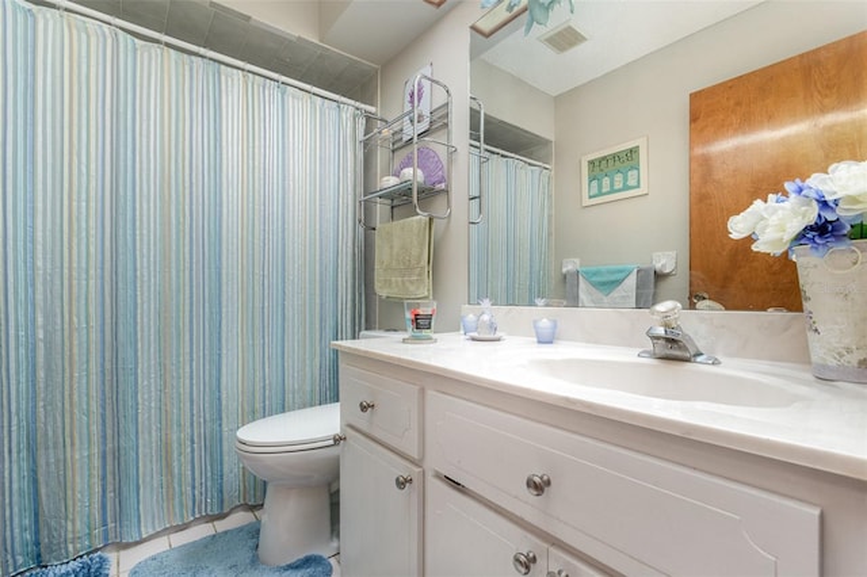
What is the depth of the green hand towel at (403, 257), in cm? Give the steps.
Endpoints: (403, 218), (403, 299)
Physical size ~ 34.7 cm
Apparent size = 299 - 218 = 81 px
Focal length ~ 390 px
Depth = focal length * physical size / apparent size = 390 * 34.7 / 81 = 167.1 cm
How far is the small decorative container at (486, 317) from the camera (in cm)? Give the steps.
Endpoints: (486, 297), (486, 337)
Physical size ~ 12.3 cm
Apparent size = 337 - 297 = 40 px
Depth = focal length * physical size / apparent size = 390 * 12.3 / 40 = 119.9 cm
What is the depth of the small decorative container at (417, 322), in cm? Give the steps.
Endpoints: (419, 300), (419, 343)
Physical size ~ 12.8 cm
Apparent size = 343 - 300 = 43 px
Depth = focal length * physical size / apparent size = 390 * 12.8 / 43 = 116.1 cm
